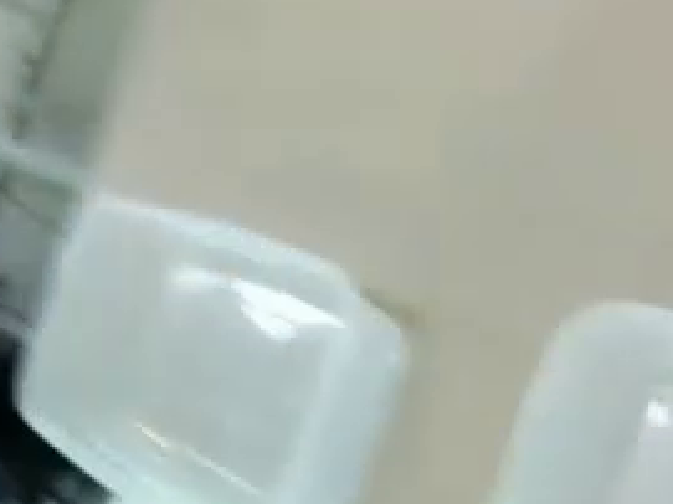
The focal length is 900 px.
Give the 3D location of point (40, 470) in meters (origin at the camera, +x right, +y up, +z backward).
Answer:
(-0.706, -0.518, -2.046)

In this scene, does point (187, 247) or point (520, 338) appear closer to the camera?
point (520, 338)

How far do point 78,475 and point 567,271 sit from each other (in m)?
1.822

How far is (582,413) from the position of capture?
0.513m

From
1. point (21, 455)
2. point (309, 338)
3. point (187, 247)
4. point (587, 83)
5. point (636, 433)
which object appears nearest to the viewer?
point (636, 433)

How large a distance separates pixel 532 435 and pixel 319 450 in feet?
0.622

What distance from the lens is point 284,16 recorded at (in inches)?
33.21

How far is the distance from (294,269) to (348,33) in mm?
216

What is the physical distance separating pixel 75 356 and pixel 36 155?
4.000 feet

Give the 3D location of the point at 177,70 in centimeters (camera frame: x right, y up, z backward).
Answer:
(-16.1, 19.1, -92.4)

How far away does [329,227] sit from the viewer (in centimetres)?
73.0

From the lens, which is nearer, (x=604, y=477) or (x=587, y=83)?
(x=604, y=477)

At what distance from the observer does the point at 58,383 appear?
0.900 m

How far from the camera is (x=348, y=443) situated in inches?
25.35

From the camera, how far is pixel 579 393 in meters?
0.494

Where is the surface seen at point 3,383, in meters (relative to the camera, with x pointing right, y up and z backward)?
(-0.742, -0.286, -1.915)

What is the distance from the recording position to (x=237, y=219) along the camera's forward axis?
2.625 ft

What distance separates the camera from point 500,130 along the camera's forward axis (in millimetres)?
655

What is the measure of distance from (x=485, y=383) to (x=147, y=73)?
0.543 m

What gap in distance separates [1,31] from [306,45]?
259.1 cm

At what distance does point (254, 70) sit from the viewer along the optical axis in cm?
84.5

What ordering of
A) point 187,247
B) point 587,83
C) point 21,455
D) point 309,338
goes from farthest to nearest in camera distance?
point 21,455 > point 187,247 > point 309,338 > point 587,83
